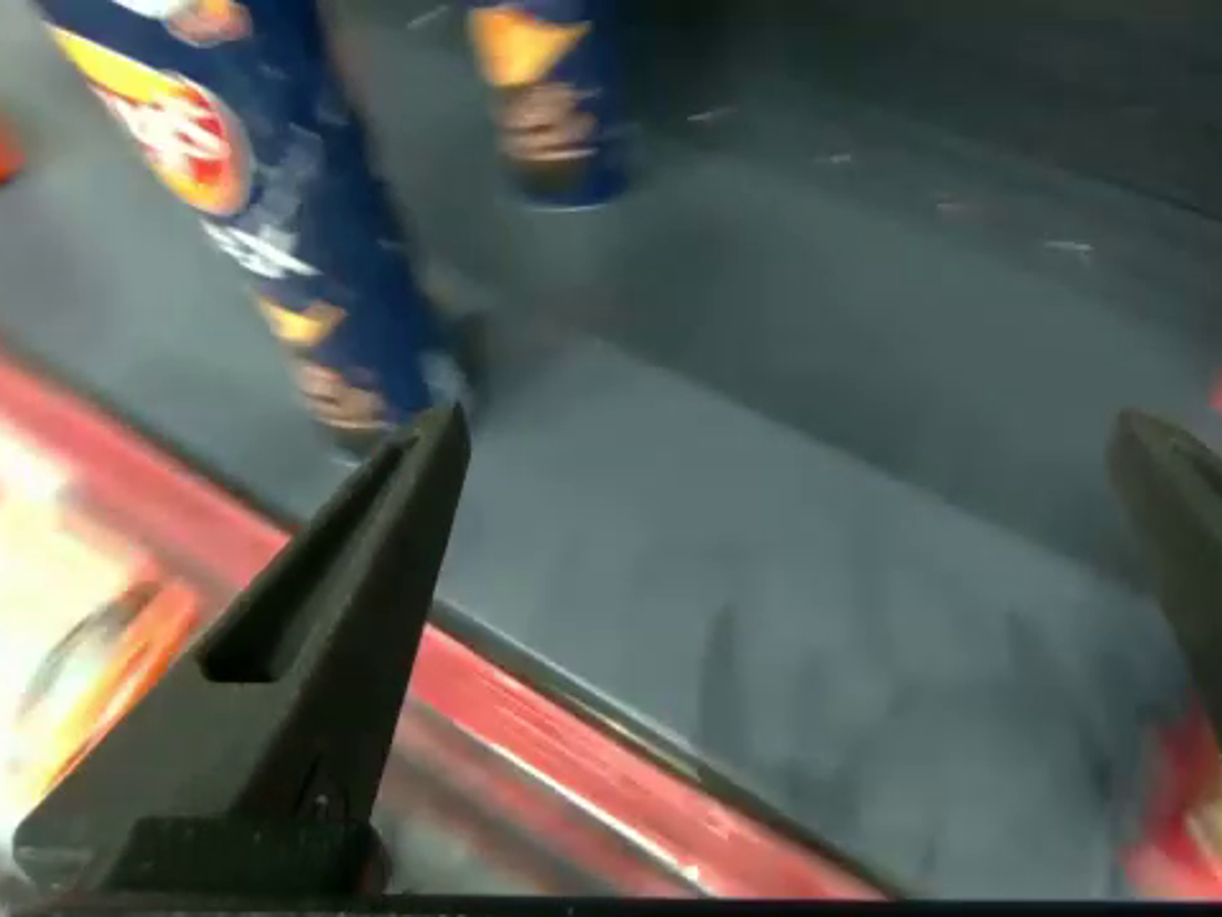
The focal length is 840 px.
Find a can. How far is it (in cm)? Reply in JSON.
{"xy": [543, 47], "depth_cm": 36.3}
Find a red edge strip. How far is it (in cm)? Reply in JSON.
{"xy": [701, 836], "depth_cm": 27.9}
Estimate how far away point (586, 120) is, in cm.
39.1
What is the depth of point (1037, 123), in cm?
42.9
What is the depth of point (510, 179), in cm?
42.9
